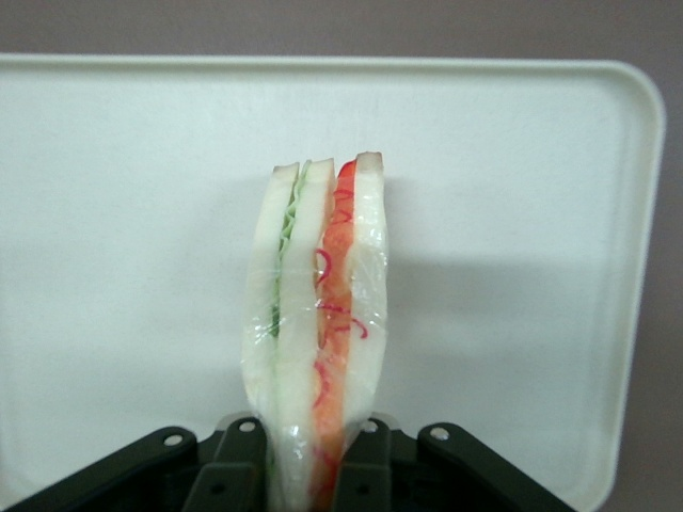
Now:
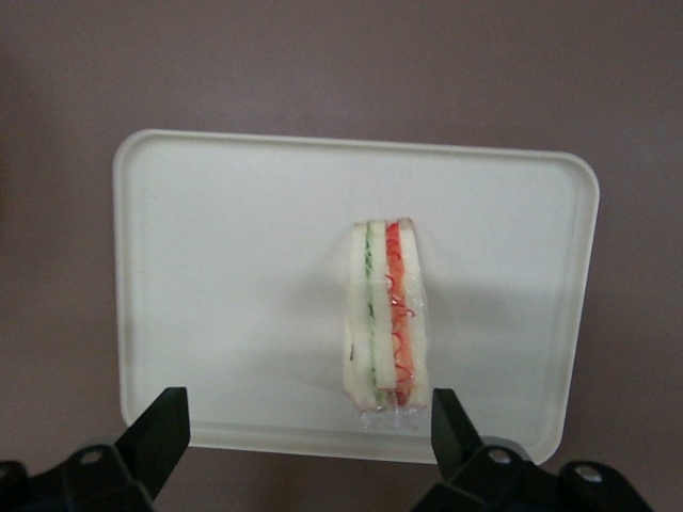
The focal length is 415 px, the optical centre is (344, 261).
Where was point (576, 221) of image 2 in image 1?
[628, 165]
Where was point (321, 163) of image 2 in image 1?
[242, 97]
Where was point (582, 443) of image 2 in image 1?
[639, 482]
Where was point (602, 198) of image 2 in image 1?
[669, 127]
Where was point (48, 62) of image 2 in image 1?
out of view
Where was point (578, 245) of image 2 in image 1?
[631, 202]
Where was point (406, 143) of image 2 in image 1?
[367, 57]
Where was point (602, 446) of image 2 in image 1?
[668, 486]
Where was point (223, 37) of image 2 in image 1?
out of view
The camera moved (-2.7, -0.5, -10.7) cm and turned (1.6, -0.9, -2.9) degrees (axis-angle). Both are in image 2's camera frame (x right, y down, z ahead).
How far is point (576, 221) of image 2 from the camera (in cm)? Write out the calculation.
Same point in image 1: (628, 165)
Lens distortion: small
Without the rotation = (628, 165) rotated by (-1.6, 0.9, 2.9) degrees = (640, 191)
Disparity in x = 640 - 576 = 64 px
Pixels from centre = 640 - 344 = 296 px
Depth = (focal length * move right - pixels from centre * move ahead) / disparity = (415 * (-2.7) - 296 * (-10.7)) / 64 = (-1120.5 - (-3167.2)) / 64 = 2046.7 / 64 = 32.0 cm
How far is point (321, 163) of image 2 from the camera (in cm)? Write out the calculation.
Same point in image 1: (242, 97)
Lens distortion: small
Without the rotation = (242, 97) rotated by (-1.6, 0.9, 2.9) degrees = (258, 106)
Disparity in x = 258 - 321 = -63 px
Pixels from centre = 258 - 344 = -86 px
Depth = (focal length * move right - pixels from centre * move ahead) / disparity = (415 * (-2.7) - (-86) * (-10.7)) / (-63) = (-1120.5 - 920.2) / (-63) = -2040.7 / (-63) = 32.4 cm
